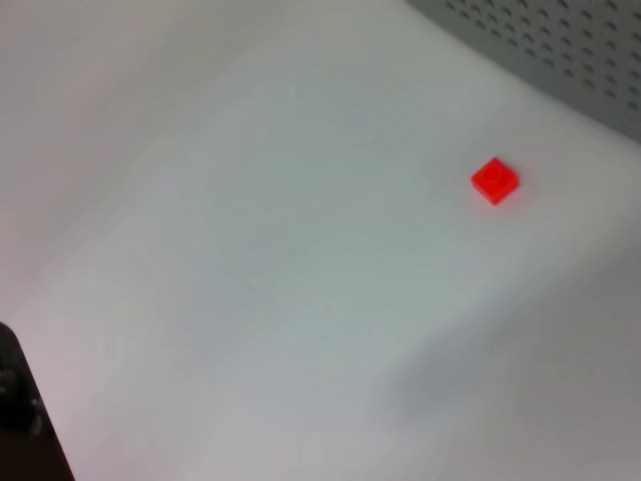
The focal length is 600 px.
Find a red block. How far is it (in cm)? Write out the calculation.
Position in the image: (495, 180)
Edges: (482, 167), (508, 193)
Apparent size = sqrt((508 - 482)**2 + (193 - 167)**2) = 37 px
Physical size ~ 1.8 cm
Depth = focal length * physical size / apparent size = 600 * 1.8 / 37 = 29.2 cm
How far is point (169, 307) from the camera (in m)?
0.350
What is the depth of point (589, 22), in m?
0.223
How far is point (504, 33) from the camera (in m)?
0.276
